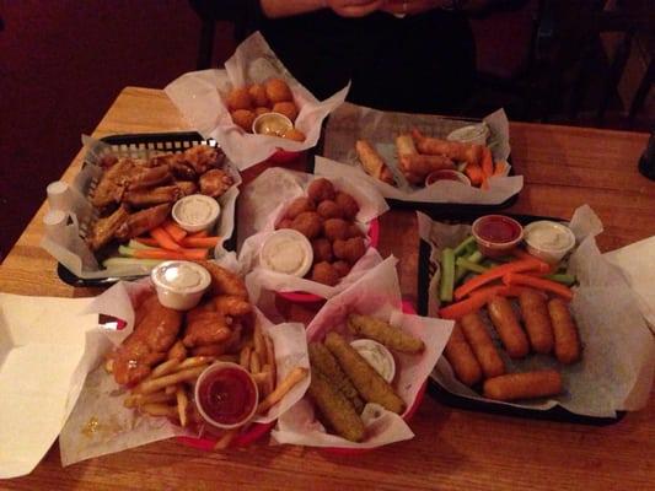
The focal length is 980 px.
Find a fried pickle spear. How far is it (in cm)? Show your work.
Position in the image: (364, 375)
Endpoints: (327, 335), (400, 413)
Span in the image = √((400 − 327)² + (413 − 335)²) = 107 px
Actual span ≈ 11.2 cm
Depth = focal length × actual span ÷ span in the image = 980 × 11.2 ÷ 107 = 102.6 cm
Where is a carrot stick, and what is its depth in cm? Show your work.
Position in the image: (500, 274)
Endpoints: (455, 290), (543, 262)
Span in the image = √((543 − 455)² + (290 − 262)²) = 92 px
Actual span ≈ 11.2 cm
Depth = focal length × actual span ÷ span in the image = 980 × 11.2 ÷ 92 = 119.3 cm
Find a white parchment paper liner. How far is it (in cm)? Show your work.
Position in the image: (145, 426)
Endpoints: (66, 421), (305, 338)
Span in the image = √((305 − 66)² + (421 − 338)²) = 253 px
Actual span ≈ 25.7 cm
Depth = focal length × actual span ÷ span in the image = 980 × 25.7 ÷ 253 = 99.5 cm
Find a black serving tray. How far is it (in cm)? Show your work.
Position in the image: (481, 404)
Endpoints: (429, 212), (532, 419)
Span in the image = √((532 − 429)² + (419 − 212)²) = 231 px
Actual span ≈ 24.6 cm
Depth = focal length × actual span ÷ span in the image = 980 × 24.6 ÷ 231 = 104.4 cm
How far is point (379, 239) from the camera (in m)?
1.242
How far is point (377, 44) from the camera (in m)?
1.451
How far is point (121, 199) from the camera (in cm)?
123.3
